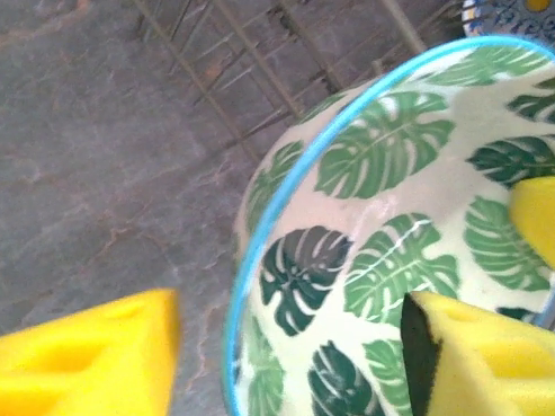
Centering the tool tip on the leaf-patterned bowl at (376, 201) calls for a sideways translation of 3 cm right.
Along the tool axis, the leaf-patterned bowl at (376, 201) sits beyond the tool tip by 6 cm.
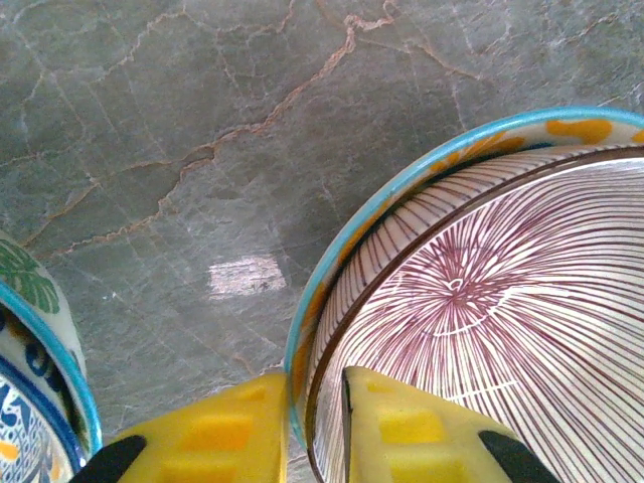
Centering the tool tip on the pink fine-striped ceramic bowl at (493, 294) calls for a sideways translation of 5 cm right.
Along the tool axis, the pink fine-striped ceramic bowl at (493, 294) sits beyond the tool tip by 3 cm.
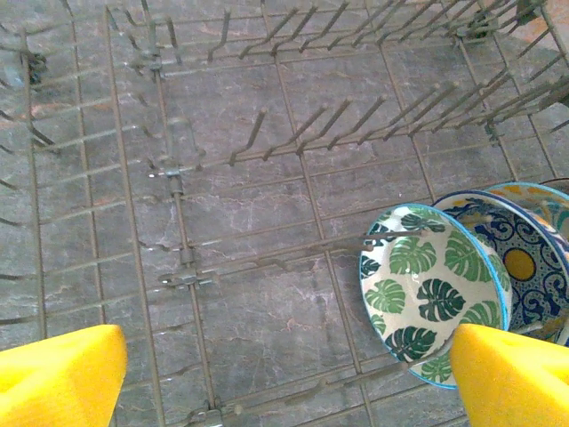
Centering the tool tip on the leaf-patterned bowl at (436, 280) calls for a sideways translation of 12 cm right.
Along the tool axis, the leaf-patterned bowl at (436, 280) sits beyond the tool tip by 15 cm.
